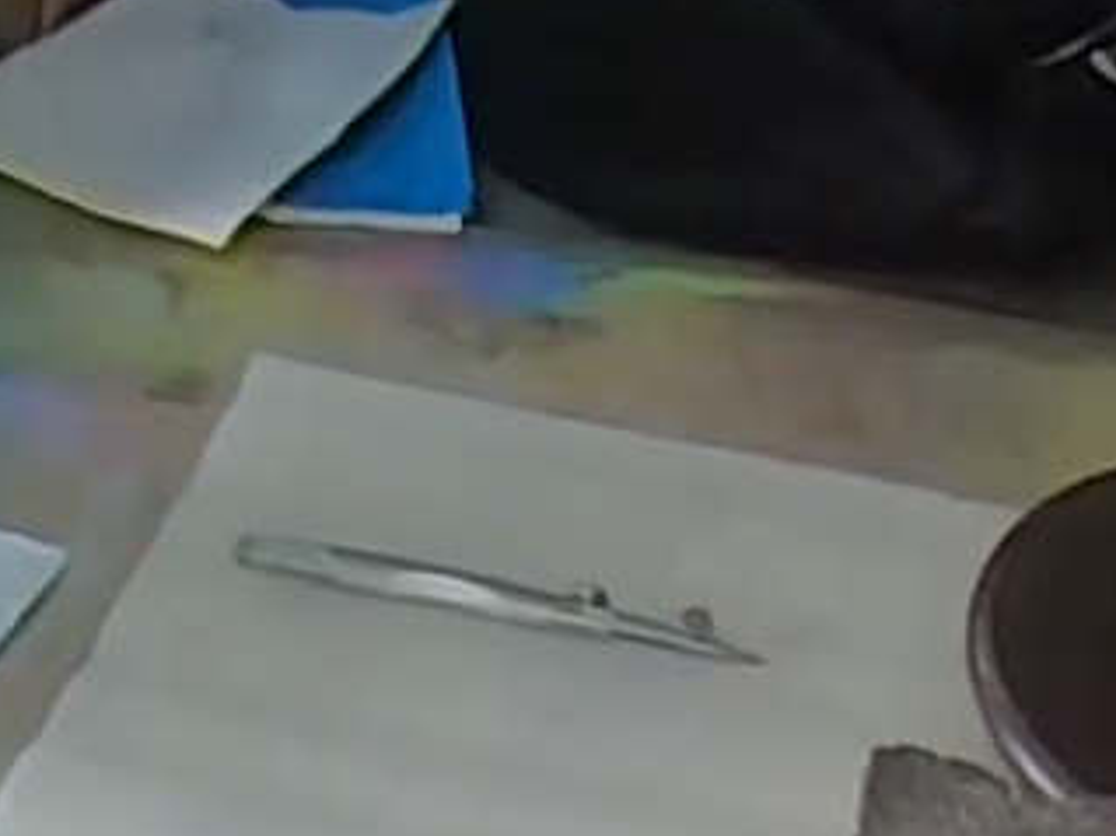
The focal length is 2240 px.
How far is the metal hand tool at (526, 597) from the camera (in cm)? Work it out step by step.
Opposite edges: (235, 557), (751, 650)
Physical span across the line of sight ≈ 10.7 cm
Apparent span = √((751 - 235)² + (650 - 557)²) = 524 px
Depth = focal length · physical span / apparent span = 2240 · 10.7 / 524 = 45.7 cm
